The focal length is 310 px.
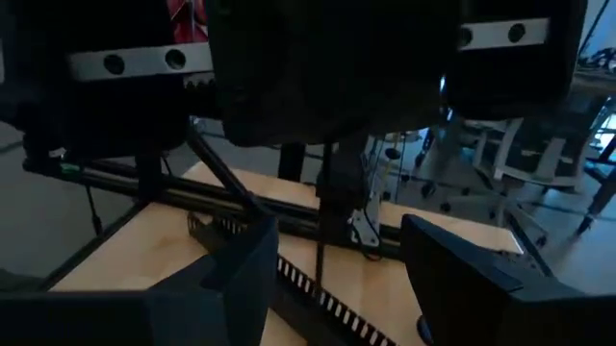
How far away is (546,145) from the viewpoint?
1685 mm

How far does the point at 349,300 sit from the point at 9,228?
6.184 feet

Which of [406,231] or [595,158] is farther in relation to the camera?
[595,158]

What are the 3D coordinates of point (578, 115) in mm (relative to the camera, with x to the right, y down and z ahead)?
(1413, -312, 1632)

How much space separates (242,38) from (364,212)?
1.785 ft

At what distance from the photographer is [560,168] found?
1694mm

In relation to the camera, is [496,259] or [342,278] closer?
[496,259]

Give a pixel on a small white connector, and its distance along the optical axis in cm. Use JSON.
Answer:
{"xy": [361, 226], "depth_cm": 59.1}

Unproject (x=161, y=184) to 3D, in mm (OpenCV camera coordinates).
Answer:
(-301, 19, 627)

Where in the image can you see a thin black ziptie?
(320, 239)

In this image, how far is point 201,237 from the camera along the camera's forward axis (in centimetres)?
53.7

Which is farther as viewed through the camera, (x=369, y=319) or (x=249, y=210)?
(x=249, y=210)

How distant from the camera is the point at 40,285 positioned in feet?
1.402

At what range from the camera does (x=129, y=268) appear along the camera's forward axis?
1.555 feet

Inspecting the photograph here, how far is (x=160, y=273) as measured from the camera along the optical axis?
47.5cm

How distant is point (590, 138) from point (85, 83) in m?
2.196

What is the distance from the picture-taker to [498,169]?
1.760 m

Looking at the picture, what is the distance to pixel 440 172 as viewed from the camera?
8.833 ft

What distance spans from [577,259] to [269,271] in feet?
8.628
